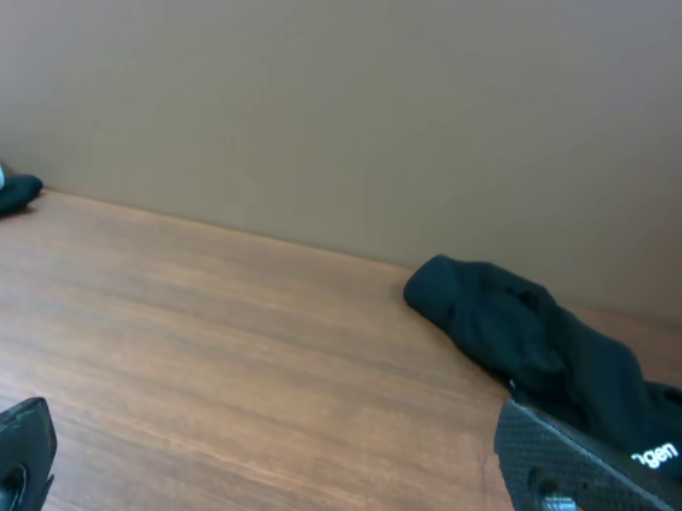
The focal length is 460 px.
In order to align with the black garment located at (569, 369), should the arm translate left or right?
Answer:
Right.
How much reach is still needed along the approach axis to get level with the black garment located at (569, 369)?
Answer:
22.7 centimeters.
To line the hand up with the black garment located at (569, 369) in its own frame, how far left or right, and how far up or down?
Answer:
Right: 22.8 centimeters, down: 16.7 centimeters.
